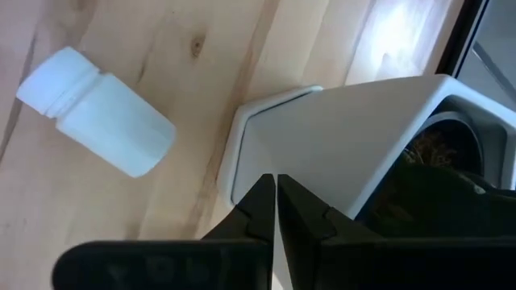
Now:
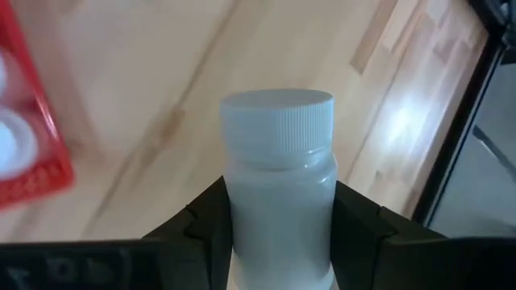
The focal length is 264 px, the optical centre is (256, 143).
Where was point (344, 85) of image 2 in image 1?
out of view
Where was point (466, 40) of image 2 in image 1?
out of view
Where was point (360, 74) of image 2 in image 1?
out of view
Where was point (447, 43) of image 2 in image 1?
out of view
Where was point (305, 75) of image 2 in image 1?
out of view
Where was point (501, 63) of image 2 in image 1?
out of view
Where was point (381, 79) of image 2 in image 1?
out of view
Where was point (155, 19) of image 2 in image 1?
out of view
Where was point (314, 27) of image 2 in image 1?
out of view
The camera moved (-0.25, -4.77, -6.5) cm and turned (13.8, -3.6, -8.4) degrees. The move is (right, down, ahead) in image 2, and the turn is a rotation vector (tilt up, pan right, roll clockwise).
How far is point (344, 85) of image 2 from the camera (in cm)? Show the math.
In image 1: out of view, so can't triangulate
Depth ≈ 30.4 cm
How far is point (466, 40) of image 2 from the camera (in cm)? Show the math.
In image 1: out of view, so can't triangulate
Depth ≈ 38.8 cm
